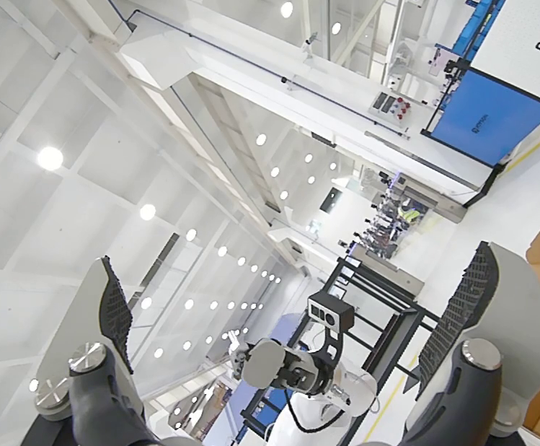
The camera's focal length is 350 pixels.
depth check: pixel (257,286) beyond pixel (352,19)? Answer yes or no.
yes
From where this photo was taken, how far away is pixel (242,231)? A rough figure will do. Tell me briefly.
The distance from the camera to pixel (242,231) is 6.5m.
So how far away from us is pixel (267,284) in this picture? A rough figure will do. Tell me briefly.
The depth of pixel (267,284) is 6.7m.
